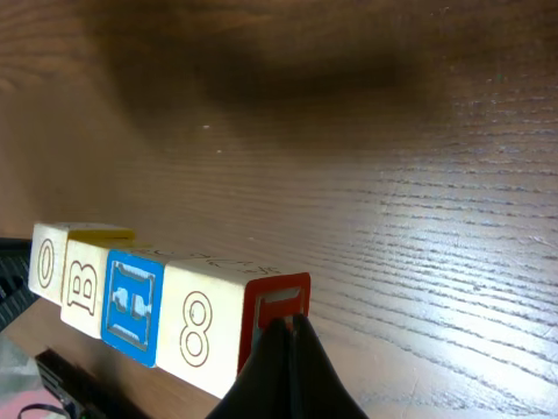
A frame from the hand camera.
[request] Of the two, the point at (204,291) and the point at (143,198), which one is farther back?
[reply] the point at (143,198)
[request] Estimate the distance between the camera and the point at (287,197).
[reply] ~21.1 cm
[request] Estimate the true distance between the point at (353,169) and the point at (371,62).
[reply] ~4.8 cm
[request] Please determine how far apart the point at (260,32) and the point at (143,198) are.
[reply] ~16.9 cm
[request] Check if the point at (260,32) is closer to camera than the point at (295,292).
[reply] nope
